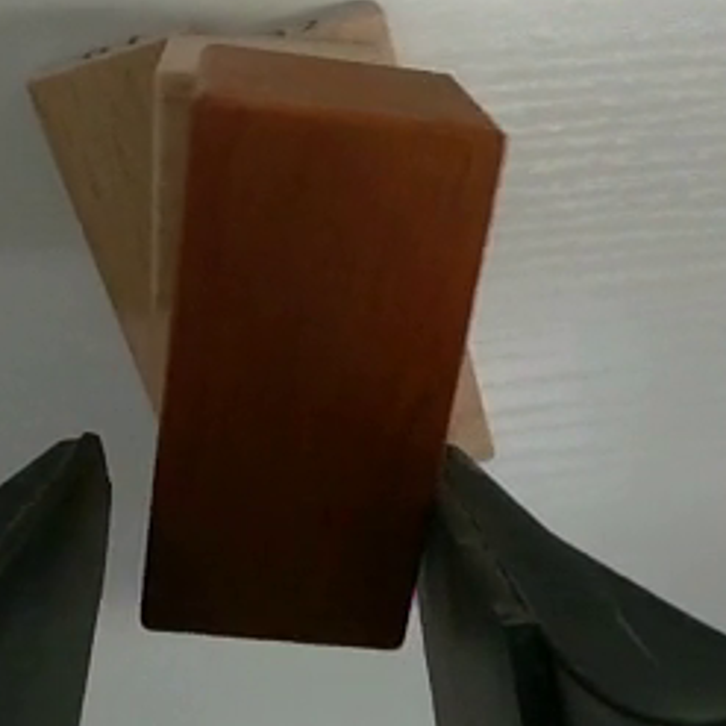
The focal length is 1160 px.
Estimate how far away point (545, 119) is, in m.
0.183
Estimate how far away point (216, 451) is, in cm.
12.2
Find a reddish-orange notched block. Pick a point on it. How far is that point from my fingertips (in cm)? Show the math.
Where the fingertips would meet: at (252, 463), depth ≈ 14.9 cm
Reddish-orange notched block: at (342, 177), depth ≈ 11.2 cm
Forward = object depth - fingertip depth = 11.2 - 14.9 = -3.7 cm
Right of the fingertips ≈ 1.0 cm
Down from the fingertips ≈ -3.2 cm
Straight-line distance = √(forward² + right² + down²) = √((-3.7)² + 1.0² + (-3.2)²) = 5.0 cm
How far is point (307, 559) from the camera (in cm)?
12.7
